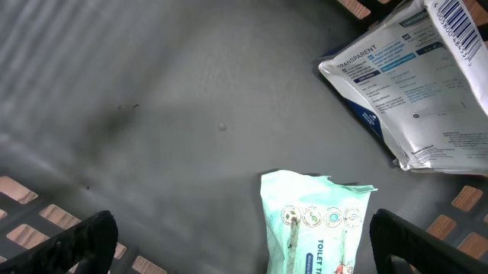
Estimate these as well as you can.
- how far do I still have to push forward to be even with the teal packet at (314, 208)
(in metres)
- Around 0.069 m to go.
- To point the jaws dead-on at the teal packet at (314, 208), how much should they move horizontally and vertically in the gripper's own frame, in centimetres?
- Move 5.1 cm right and 5.4 cm down.
